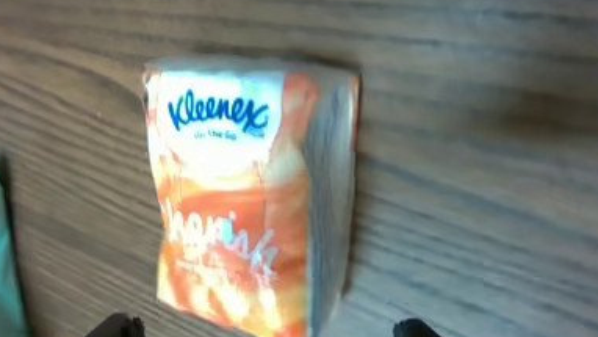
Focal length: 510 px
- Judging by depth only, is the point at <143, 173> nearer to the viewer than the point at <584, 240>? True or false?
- false
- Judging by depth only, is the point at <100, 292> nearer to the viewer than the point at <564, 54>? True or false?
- false
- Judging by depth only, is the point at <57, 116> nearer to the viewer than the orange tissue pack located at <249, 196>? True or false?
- false
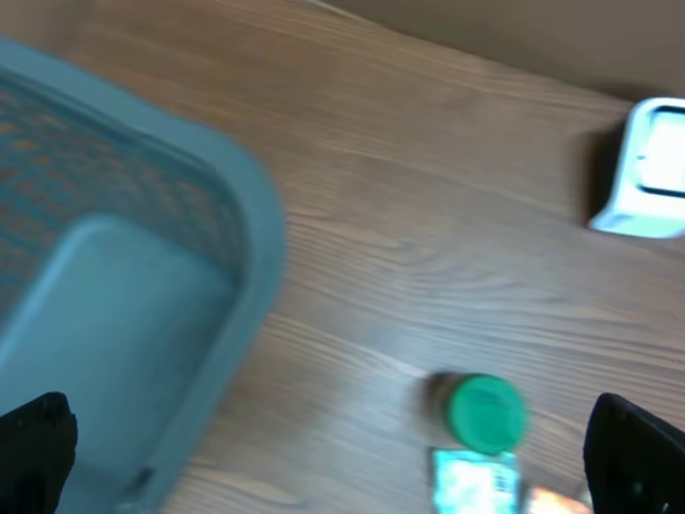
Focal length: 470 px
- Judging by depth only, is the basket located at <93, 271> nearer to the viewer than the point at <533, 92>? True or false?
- true
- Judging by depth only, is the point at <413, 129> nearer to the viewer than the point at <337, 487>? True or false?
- false
